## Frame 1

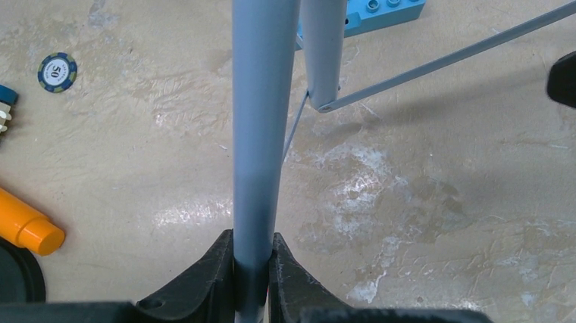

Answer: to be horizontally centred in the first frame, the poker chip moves right.
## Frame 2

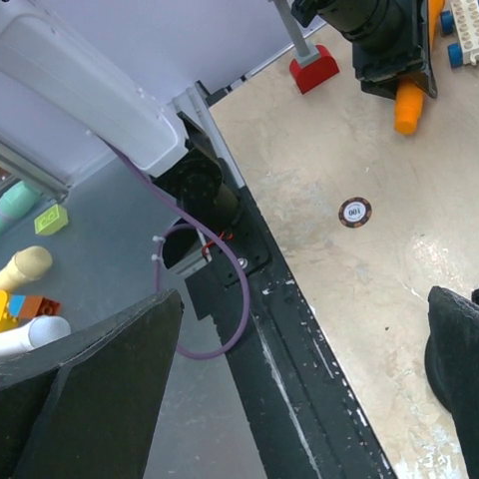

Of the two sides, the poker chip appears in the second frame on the right.
